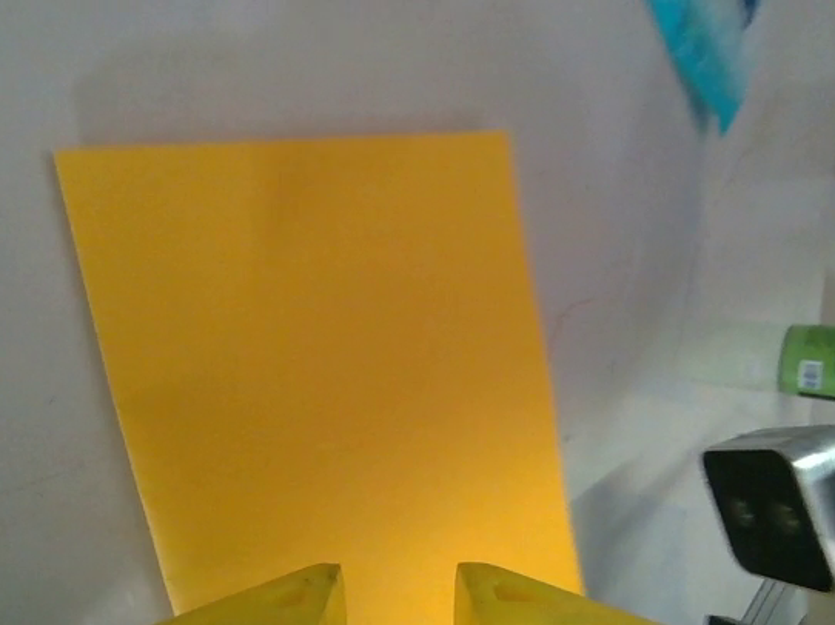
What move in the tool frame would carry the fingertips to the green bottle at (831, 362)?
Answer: 11.0 inches right, 3.6 inches down, 11.1 inches forward
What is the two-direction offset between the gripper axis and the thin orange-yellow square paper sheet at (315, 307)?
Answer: 0.6 inches left, 1.3 inches up
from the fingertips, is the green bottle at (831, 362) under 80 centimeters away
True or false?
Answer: true
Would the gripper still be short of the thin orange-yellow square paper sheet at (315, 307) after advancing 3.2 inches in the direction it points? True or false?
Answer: false
